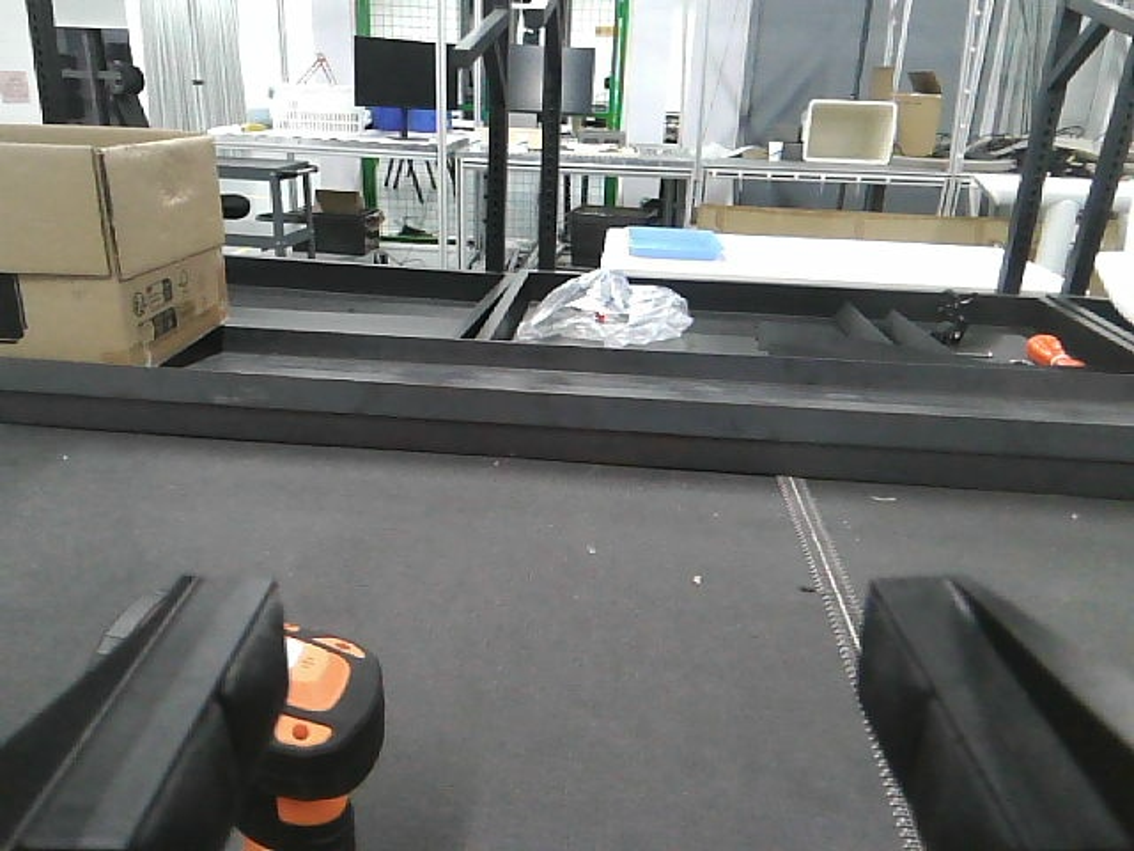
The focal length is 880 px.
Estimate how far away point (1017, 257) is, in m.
1.852
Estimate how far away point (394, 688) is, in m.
0.580
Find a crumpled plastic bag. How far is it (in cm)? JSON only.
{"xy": [612, 312], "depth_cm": 160.1}
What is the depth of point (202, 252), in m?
1.113
